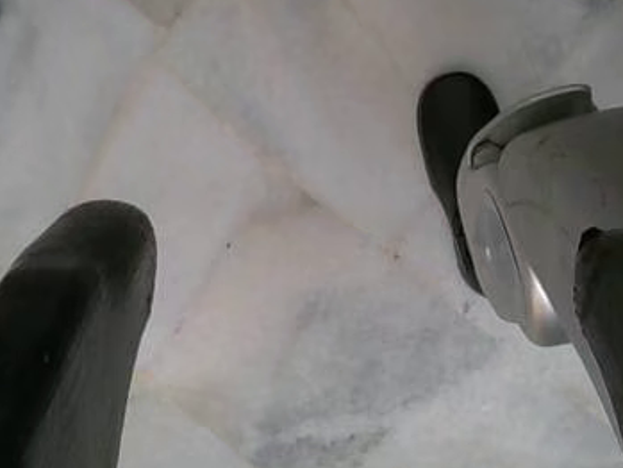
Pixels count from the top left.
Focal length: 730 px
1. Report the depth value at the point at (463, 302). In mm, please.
658
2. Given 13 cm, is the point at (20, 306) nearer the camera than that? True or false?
true
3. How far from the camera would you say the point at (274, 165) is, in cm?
64.6
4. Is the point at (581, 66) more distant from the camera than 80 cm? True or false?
false
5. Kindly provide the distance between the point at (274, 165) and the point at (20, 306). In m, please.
0.581
